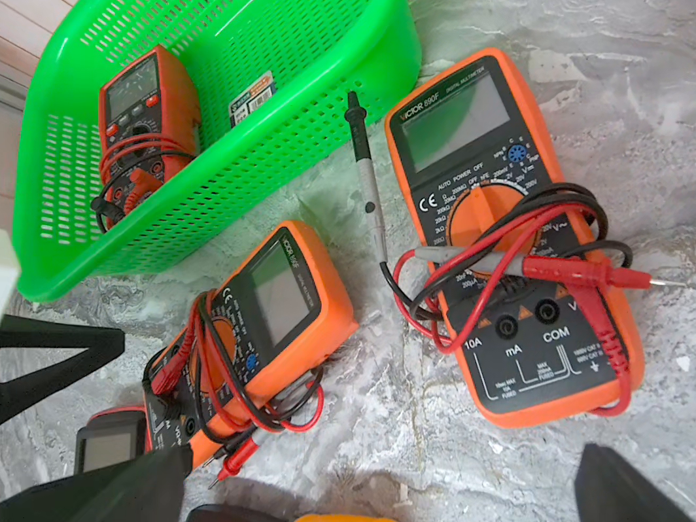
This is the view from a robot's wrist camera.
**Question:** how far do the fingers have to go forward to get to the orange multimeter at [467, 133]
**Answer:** around 168 mm

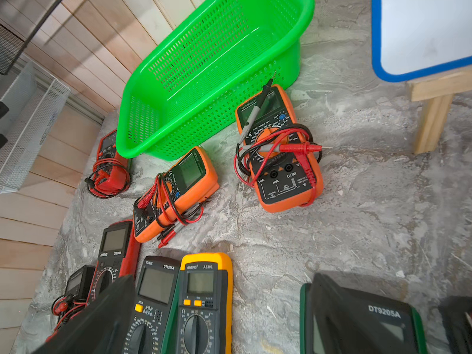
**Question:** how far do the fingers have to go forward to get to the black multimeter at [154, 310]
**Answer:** around 104 mm

